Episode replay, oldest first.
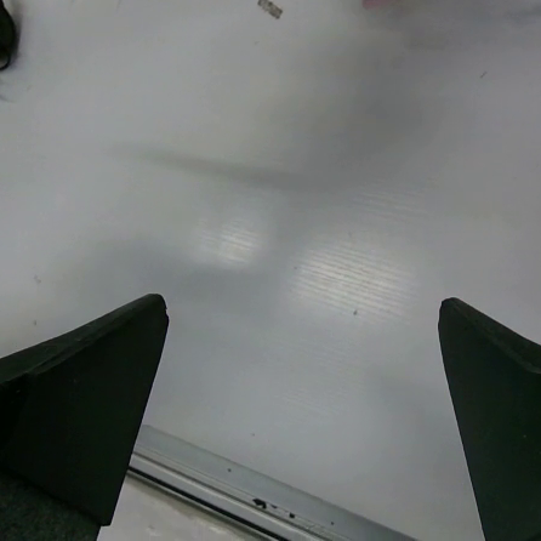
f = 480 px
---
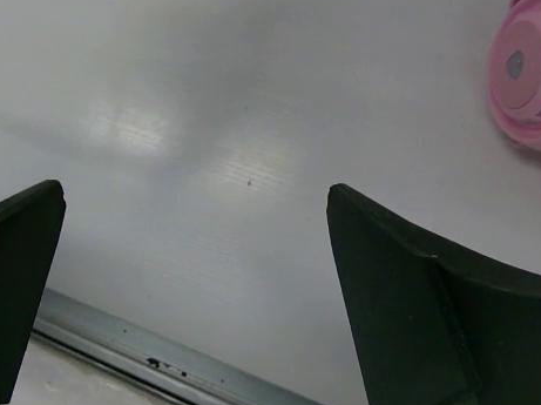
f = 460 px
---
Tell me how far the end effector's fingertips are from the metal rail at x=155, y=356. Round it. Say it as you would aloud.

twenty-seven centimetres

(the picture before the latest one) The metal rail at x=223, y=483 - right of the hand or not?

no

